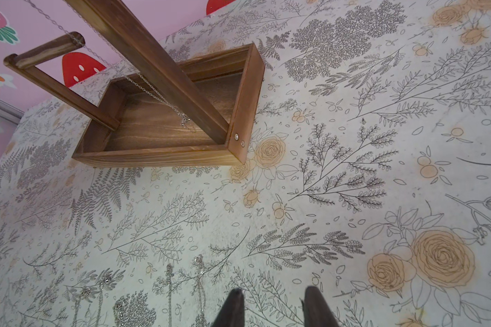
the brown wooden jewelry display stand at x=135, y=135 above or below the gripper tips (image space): above
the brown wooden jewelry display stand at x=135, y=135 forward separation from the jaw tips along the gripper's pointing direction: 0.265 m
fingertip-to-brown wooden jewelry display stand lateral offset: left by 0.206 m
